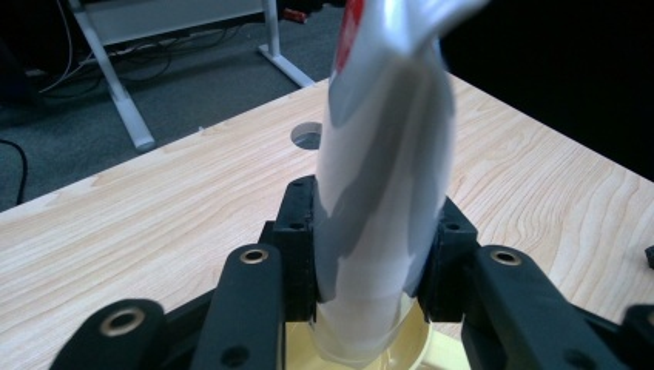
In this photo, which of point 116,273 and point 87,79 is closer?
point 116,273

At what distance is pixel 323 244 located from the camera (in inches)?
2.99

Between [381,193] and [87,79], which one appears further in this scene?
[87,79]

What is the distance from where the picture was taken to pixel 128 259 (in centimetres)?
28.1

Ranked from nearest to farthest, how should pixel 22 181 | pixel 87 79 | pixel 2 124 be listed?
pixel 22 181
pixel 2 124
pixel 87 79

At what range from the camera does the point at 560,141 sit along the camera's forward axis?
15.91 inches

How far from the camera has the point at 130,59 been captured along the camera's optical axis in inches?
66.81

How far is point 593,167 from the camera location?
376 mm

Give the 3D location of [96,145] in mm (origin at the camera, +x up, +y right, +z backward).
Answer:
(155, -898, -1292)

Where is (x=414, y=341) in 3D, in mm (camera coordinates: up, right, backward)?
(-77, 43, -164)

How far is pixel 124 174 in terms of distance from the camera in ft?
1.118

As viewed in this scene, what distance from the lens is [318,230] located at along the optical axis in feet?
0.252

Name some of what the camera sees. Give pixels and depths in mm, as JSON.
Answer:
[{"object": "white squeeze tube", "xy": [386, 178], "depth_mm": 60}]

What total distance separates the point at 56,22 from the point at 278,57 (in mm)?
938

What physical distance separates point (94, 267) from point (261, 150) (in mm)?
187

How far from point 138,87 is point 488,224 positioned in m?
1.677

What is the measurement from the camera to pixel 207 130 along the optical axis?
39.1 cm

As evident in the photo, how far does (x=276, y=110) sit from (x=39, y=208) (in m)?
0.261
